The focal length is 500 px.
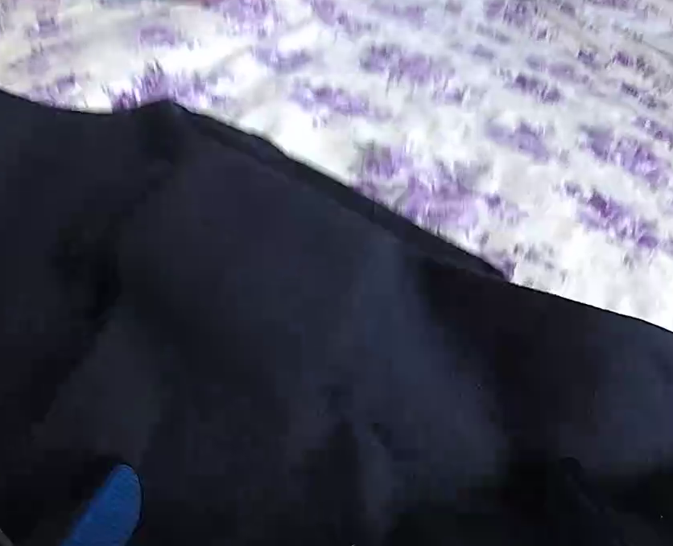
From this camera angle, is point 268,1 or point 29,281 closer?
point 29,281

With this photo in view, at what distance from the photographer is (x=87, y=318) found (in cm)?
12.1

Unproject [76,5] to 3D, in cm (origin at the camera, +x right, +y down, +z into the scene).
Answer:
(-26.5, -28.5, 40.8)

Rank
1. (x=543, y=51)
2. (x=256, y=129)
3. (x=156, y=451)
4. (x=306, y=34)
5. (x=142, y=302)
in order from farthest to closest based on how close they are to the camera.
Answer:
1. (x=543, y=51)
2. (x=306, y=34)
3. (x=256, y=129)
4. (x=142, y=302)
5. (x=156, y=451)

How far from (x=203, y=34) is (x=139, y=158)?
19.8 cm

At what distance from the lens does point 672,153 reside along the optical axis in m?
0.29

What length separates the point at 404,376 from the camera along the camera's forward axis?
0.366 ft

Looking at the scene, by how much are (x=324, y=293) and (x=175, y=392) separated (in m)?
0.04

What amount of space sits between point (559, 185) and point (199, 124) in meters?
0.17

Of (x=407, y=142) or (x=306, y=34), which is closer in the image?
(x=407, y=142)

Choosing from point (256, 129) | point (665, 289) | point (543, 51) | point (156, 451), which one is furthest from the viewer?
point (543, 51)

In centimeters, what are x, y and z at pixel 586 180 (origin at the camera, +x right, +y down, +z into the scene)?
(12.9, -5.1, 23.3)

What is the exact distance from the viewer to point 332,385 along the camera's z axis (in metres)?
0.11

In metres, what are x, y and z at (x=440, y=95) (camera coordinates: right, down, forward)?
(0.064, -0.113, 0.294)

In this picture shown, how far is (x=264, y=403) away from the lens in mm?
106

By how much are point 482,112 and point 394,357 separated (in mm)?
217

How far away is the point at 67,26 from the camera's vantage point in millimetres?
360

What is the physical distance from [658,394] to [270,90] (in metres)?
0.25

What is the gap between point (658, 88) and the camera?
40.3 centimetres

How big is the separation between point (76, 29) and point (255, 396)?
1.330 ft

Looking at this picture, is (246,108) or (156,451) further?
(246,108)

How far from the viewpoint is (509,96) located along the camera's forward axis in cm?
31.0

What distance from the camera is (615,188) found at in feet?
0.76
